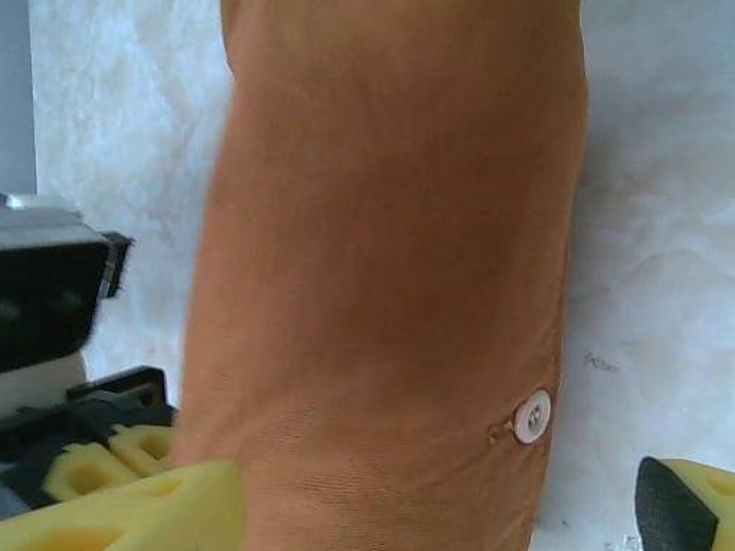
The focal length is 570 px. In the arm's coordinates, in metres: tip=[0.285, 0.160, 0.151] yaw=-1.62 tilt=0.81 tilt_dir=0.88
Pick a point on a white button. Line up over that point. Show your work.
White button: at (532, 416)
Going straight down, the gripper lands at: (694, 369)
Gap right in the image ≈ -0.018 m
Gap up in the image ≈ -0.003 m
Image right, in the arm's axes = (cos(yaw), sin(yaw)) = (cos(-1.62), sin(-1.62)) = (-0.049, -0.999)
Image up, in the arm's axes = (-sin(yaw), cos(yaw)) = (0.999, -0.049)
Move = gap right × image right + gap up × image up = -0.018 × (-0.049, -0.999) + (-0.003) × (0.999, -0.049) = (-0.002, 0.018) m
Target = tip + move = (0.285, 0.160) + (-0.002, 0.018) = (0.283, 0.178) m
Distance to move = √((-0.002)² + 0.018²) = 0.018 m
Lined up to begin with (within 0.02 m)? 0.018 < 0.02, so yes
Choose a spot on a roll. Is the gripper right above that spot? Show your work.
Roll: at (386, 210)
Going straight down, the gripper lands at: (694, 369)
Gap right in the image ≈ -0.027 m
Gap up in the image ≈ 0.049 m
Image right, in the arm's axes = (cos(yaw), sin(yaw)) = (cos(-1.62), sin(-1.62)) = (-0.049, -0.999)
Image up, in the arm's axes = (-sin(yaw), cos(yaw)) = (0.999, -0.049)
Move = gap right × image right + gap up × image up = -0.027 × (-0.049, -0.999) + 0.049 × (0.999, -0.049) = (0.050, 0.025) m
Target = tip + move = (0.285, 0.160) + (0.050, 0.025) = (0.335, 0.185) m
Distance to move = √(0.050² + 0.025²) = 0.056 m
Lined up (within 0.02 m)? 0.056 ≥ 0.02, so no
